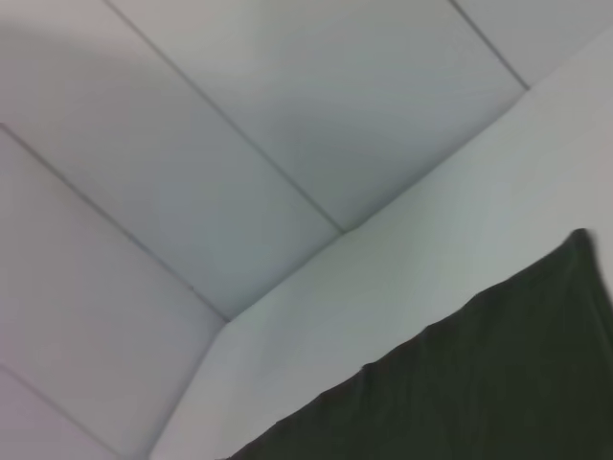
camera-to-point <391, 23> minus camera-to-point seen at <479, 384>? A rough figure will do. Write numbers in words.
Answer: forty centimetres
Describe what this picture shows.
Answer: A tilted view shows a piece of dark, greenish-black fabric on a plain pale surface, with light grey panels separated by straight seams behind it.
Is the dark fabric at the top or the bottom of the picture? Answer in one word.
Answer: Bottom
How much extra distance from the camera does point <37, 238> have compared with point <254, 401>? A rough figure will do. Write numbers in words.
Answer: thirty centimetres
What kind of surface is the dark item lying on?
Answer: A plain, pale, smooth surface
